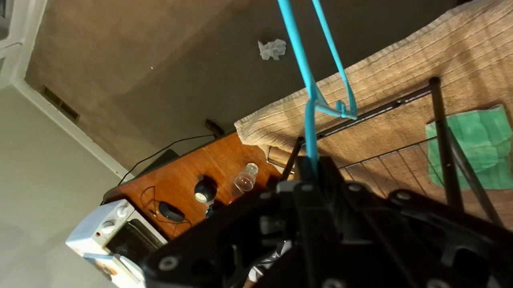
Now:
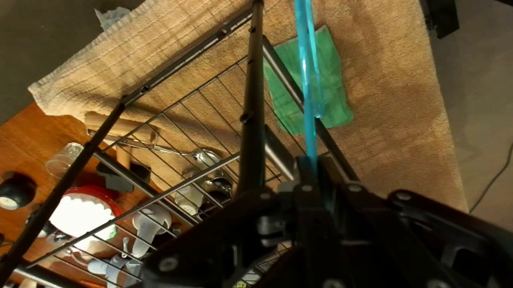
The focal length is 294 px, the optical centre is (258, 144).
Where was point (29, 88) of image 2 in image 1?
[235, 123]
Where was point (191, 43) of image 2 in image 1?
[366, 106]
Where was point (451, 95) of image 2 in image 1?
out of view
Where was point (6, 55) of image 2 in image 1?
[187, 73]
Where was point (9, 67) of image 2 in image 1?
[187, 82]
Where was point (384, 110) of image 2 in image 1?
out of view
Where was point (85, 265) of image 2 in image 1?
hidden
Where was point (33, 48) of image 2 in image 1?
[206, 69]
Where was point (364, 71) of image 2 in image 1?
out of view
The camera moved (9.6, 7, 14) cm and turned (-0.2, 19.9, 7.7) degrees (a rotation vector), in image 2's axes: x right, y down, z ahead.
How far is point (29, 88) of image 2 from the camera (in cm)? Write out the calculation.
Match in image 1: (235, 123)
Lens distortion: small
With the camera's turn undone = (235, 123) rotated by (0.2, -19.9, -7.7) degrees = (122, 131)
Disparity in x = 122 - 29 = 93 px
Pixels from centre = 122 - 258 = -136 px
Depth = (focal length * move right - pixels from centre * move ahead) / disparity = (294 * 9.6 - (-136) * 14) / 93 = (2822.4 - (-1904)) / 93 = 4726.4 / 93 = 50.8 cm
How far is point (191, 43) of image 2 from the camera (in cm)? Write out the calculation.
Match in image 1: (366, 106)
Lens distortion: small
With the camera's turn undone = (366, 106) rotated by (0.2, -19.9, -7.7) degrees = (254, 101)
Disparity in x = 254 - 191 = 63 px
Pixels from centre = 254 - 258 = -4 px
Depth = (focal length * move right - pixels from centre * move ahead) / disparity = (294 * 9.6 - (-4) * 14) / 63 = (2822.4 - (-56)) / 63 = 2878.4 / 63 = 45.7 cm
